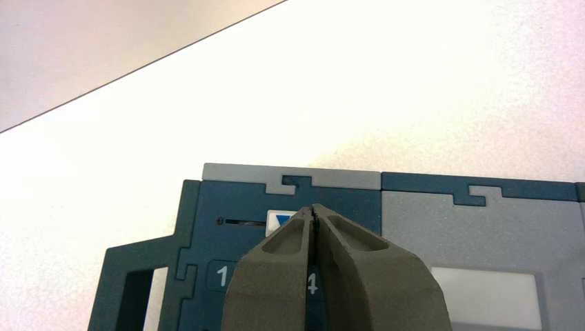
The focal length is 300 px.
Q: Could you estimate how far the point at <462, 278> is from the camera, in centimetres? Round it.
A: 15
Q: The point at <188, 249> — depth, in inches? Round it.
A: 6
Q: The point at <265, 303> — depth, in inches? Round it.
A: 3
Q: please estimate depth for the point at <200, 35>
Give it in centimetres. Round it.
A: 30
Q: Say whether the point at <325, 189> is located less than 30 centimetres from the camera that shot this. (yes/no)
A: yes
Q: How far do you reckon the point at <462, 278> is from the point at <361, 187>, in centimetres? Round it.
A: 7
